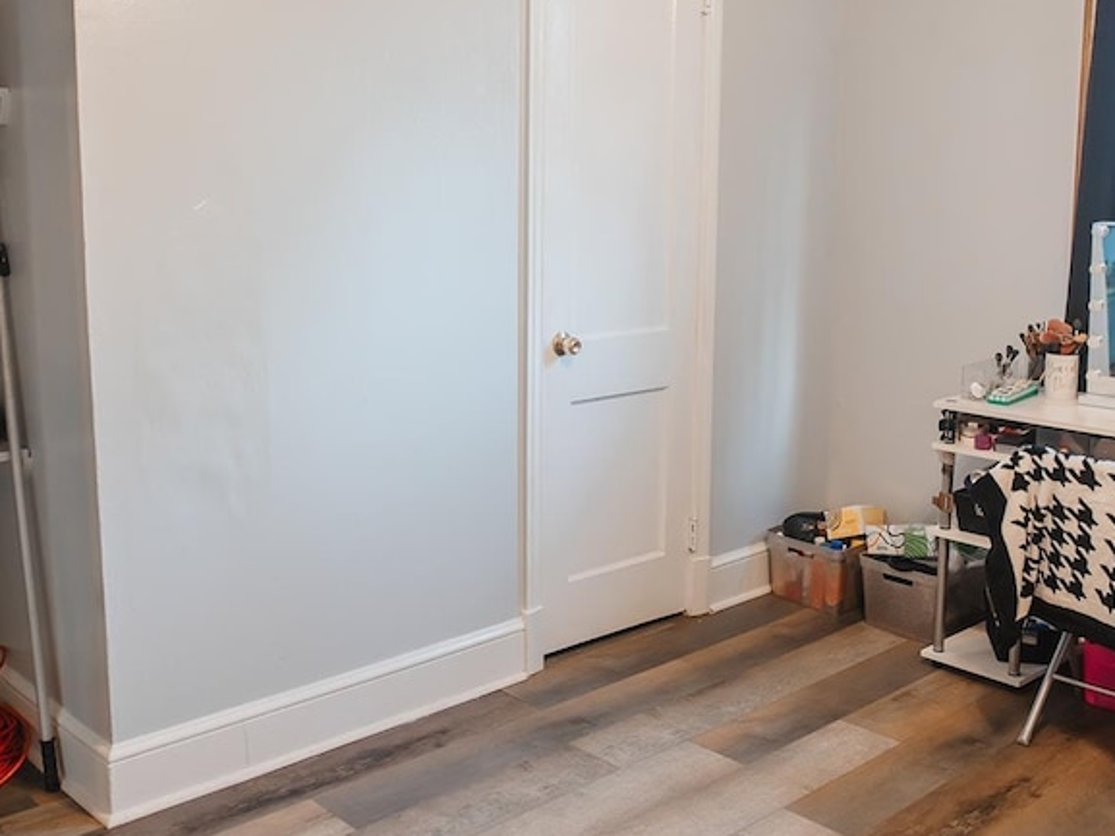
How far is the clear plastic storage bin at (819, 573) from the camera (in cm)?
422.3
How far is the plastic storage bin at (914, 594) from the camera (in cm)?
399.8
